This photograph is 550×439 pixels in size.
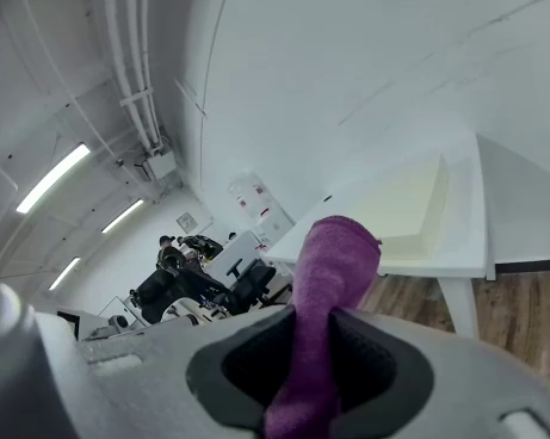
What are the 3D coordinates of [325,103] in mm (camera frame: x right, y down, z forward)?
(231, -582, 783)

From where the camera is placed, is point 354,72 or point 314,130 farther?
point 314,130

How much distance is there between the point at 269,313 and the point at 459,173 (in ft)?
1.803

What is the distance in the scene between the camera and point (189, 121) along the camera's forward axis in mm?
2290

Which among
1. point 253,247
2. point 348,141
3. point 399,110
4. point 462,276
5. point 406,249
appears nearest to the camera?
point 462,276

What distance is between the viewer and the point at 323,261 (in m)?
0.107

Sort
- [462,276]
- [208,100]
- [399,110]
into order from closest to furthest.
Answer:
[462,276]
[399,110]
[208,100]

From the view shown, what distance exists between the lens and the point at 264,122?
122.1 cm

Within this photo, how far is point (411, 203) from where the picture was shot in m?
0.311

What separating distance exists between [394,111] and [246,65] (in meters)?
0.974

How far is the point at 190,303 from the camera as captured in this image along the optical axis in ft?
4.240

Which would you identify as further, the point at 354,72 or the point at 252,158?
the point at 252,158

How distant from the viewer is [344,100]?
701mm

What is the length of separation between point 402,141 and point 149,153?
3.705 m

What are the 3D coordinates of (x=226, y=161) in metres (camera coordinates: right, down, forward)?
(-0.607, -0.699, 2.165)

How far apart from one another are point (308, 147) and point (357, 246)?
1.068 m

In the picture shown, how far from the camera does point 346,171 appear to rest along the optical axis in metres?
0.950

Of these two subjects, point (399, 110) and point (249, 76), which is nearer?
point (399, 110)

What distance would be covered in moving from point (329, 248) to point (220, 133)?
80.62 inches

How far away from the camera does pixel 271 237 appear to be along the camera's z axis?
1.782m

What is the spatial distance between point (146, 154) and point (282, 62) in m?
3.367

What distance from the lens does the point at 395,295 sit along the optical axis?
1.006 m

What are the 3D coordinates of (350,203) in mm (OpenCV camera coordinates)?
(321, -71, 730)
